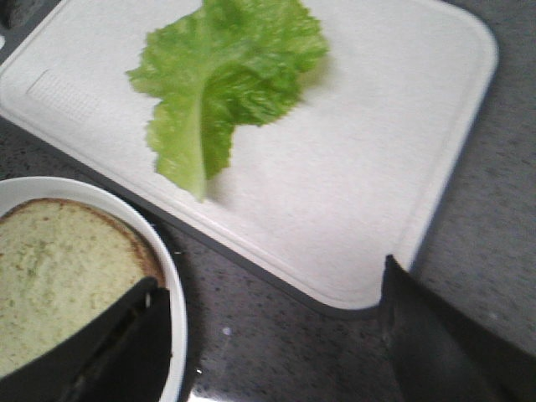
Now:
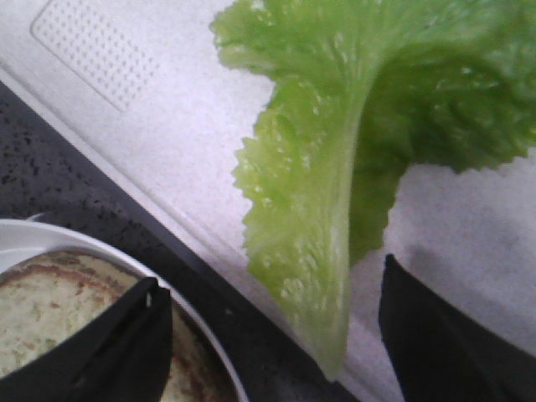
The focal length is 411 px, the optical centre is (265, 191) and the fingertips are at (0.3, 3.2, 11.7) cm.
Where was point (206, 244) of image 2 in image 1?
[134, 184]
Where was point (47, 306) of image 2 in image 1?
[40, 220]
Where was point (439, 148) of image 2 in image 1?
[247, 116]
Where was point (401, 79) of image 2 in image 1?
[221, 86]
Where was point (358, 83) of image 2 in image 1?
[198, 87]
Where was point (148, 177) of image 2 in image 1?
[97, 155]
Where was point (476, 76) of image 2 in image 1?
[253, 79]
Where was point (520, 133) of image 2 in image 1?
[280, 104]
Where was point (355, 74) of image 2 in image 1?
[196, 84]
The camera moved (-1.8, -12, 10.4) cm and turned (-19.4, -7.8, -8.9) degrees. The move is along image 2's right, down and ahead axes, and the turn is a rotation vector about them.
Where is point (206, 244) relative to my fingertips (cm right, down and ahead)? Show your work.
In image 1: (134, 184)
Lens distortion: small
With the camera's turn undone = (134, 184) rotated by (19.4, 7.8, 8.9) degrees = (200, 24)
Parallax in y = 24 − 244 = -220 px
Pixels from centre = 24 − 191 = -167 px
Depth = (focal length × move down − pixels from centre × move ahead) ÷ parallax = (411 × (-12) − (-167) × 10.4) ÷ (-220) = (-4932 − (-1736.8)) ÷ (-220) = -3195.2 ÷ (-220) = 14.5 cm
Right of the camera = (x − centre x) × depth ÷ focal length = (206 − 265) × 14.5 ÷ 411 = -2.1 cm
Down from the camera = (y − centre y) × depth ÷ focal length = (244 − 191) × 14.5 ÷ 411 = 1.9 cm
Offset = (right, down, depth) − fingertips = (-2.1, 1.9, 14.5) − (0.3, 3.2, 11.7) = (-2.4, -1.3, 2.8) cm
Between the fingers? no
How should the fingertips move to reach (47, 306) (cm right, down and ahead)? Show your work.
In image 1: (40, 220)
Lens distortion: small
With the camera's turn undone = (40, 220) rotated by (19.4, 7.8, 8.9) degrees = (109, 50)
Parallax in y = 50 − 306 = -256 px
Pixels from centre = 50 − 191 = -141 px
Depth = (focal length × move down − pixels from centre × move ahead) ÷ parallax = (411 × (-12) − (-141) × 10.4) ÷ (-256) = (-4932 − (-1466.4)) ÷ (-256) = -3465.6 ÷ (-256) = 13.5 cm
Right of the camera = (x − centre x) × depth ÷ focal length = (47 − 265) × 13.5 ÷ 411 = -7.2 cm
Down from the camera = (y − centre y) × depth ÷ focal length = (306 − 191) × 13.5 ÷ 411 = 3.8 cm
Offset = (right, down, depth) − fingertips = (-7.2, 3.8, 13.5) − (0.3, 3.2, 11.7) = (-7.5, 0.6, 1.8) cm
Between the fingers? no
